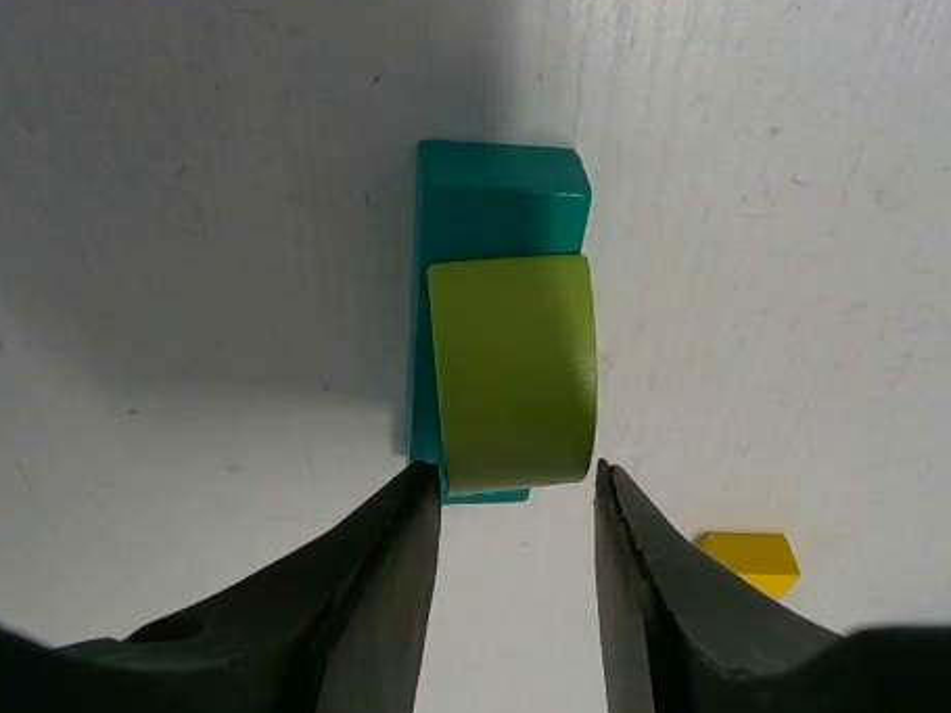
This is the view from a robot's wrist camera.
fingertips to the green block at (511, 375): 0.038 meters
